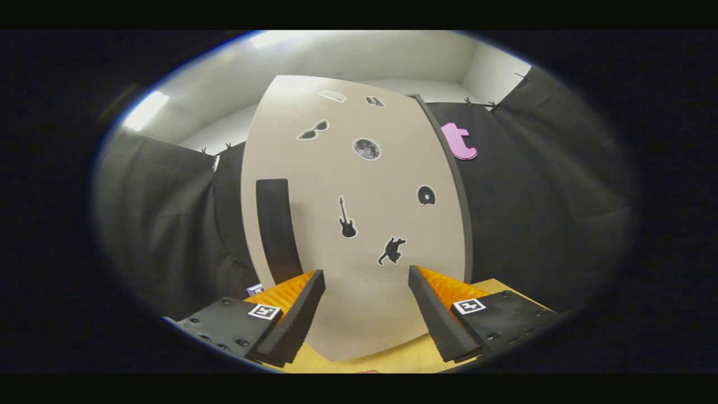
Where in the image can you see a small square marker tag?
[264, 312]

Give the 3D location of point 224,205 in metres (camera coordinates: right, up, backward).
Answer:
(-0.969, 0.030, -1.001)

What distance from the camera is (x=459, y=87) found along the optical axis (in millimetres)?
2300

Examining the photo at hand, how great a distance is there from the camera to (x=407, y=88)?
227.7cm

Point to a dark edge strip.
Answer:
(465, 206)

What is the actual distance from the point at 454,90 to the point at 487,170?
2795 mm

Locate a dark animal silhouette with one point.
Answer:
(391,251)

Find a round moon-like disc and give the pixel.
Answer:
(367, 148)

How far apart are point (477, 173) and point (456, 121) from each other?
41.3 cm

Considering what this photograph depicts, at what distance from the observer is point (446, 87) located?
90.41 inches

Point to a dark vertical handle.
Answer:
(277, 230)

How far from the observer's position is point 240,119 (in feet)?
6.99

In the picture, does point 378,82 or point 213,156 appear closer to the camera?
point 213,156

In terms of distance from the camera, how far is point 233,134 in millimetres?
2113

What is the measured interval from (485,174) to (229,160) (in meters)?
1.73

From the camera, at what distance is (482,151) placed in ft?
2.77

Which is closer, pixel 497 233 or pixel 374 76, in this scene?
pixel 497 233

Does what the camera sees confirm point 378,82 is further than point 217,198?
Yes

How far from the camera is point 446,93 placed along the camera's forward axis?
227.8 centimetres

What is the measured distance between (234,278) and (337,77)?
315.2 cm

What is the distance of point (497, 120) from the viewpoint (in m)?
0.89

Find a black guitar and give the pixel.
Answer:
(349, 230)

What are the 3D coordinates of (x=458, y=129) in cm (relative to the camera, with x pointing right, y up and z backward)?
(55.0, 54.0, -88.3)
